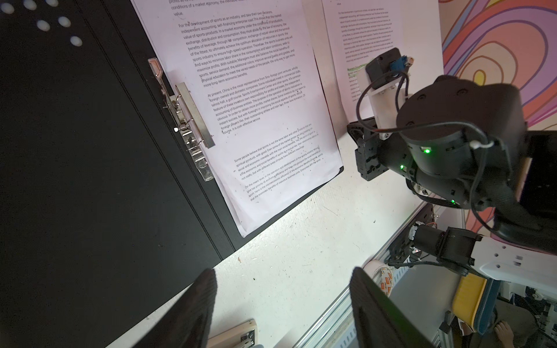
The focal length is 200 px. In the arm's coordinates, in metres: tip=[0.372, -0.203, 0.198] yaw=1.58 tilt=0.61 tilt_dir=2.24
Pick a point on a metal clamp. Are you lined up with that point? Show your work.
Metal clamp: pixel (190, 133)
Where the gripper would land if lowered vertically: (208, 199)
Gap right in the picture ≈ -0.019 m
Gap up in the picture ≈ 0.078 m
Picture right, in the arm's axes = (cos(yaw), sin(yaw)) = (cos(1.58), sin(1.58)) = (-0.009, 1.000)
Picture up, in the arm's axes = (-sin(yaw), cos(yaw)) = (-1.000, -0.009)
Move = gap right × picture right + gap up × picture up = -0.019 × (-0.009, 1.000) + 0.078 × (-1.000, -0.009) = (-0.078, -0.020) m
Target = tip + move = (0.372, -0.203) + (-0.078, -0.020) = (0.294, -0.223) m
Distance to move = √((-0.078)² + (-0.020)²) = 0.081 m
Lined up (within 0.02 m)? 0.081 ≥ 0.02, so no
